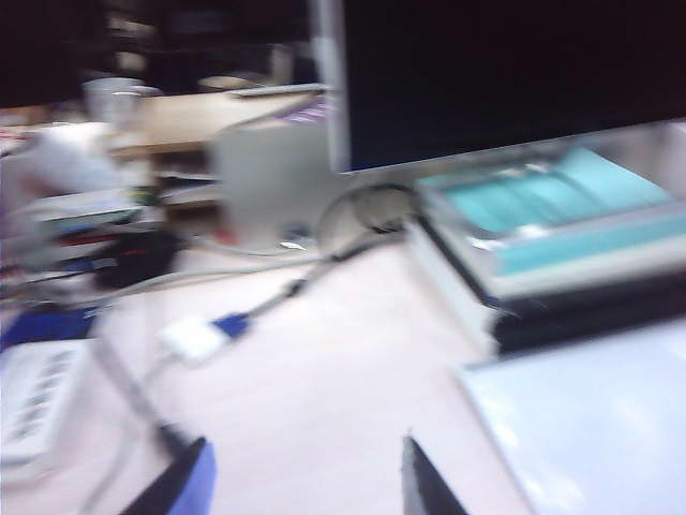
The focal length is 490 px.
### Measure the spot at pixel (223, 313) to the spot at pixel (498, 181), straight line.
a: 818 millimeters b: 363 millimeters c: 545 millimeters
b: 363 millimeters

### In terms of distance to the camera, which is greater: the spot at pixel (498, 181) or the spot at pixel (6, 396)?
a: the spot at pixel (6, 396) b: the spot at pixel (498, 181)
b: the spot at pixel (498, 181)

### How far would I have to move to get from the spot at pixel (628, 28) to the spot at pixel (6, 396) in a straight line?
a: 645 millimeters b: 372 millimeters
a: 645 millimeters

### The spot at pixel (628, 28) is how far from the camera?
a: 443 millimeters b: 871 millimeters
a: 443 millimeters

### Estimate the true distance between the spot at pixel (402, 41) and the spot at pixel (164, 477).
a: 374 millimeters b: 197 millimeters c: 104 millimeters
a: 374 millimeters

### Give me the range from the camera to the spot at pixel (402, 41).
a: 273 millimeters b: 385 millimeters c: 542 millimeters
b: 385 millimeters

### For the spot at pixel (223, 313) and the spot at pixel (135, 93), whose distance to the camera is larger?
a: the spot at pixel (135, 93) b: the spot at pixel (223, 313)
a: the spot at pixel (135, 93)

